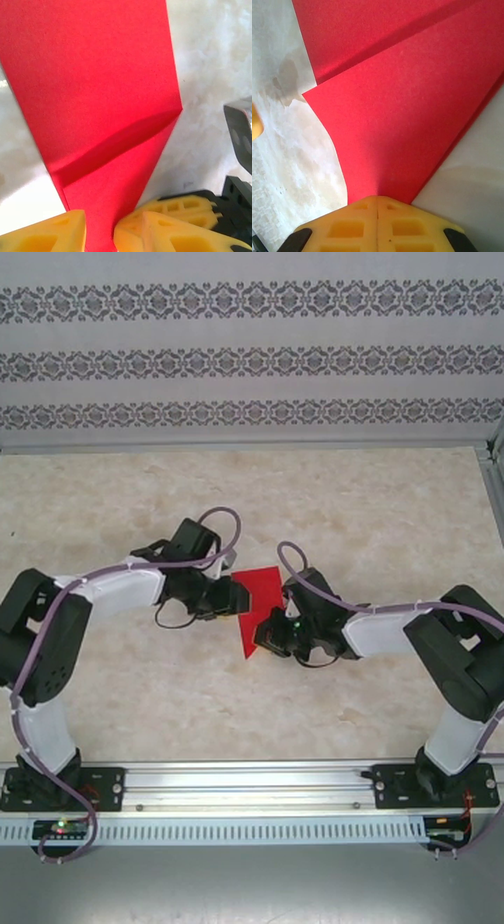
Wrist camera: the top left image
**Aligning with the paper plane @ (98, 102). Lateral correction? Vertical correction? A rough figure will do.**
1 centimetre to the left and 4 centimetres up

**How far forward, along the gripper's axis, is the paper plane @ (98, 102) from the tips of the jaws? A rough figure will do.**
Approximately 5 centimetres

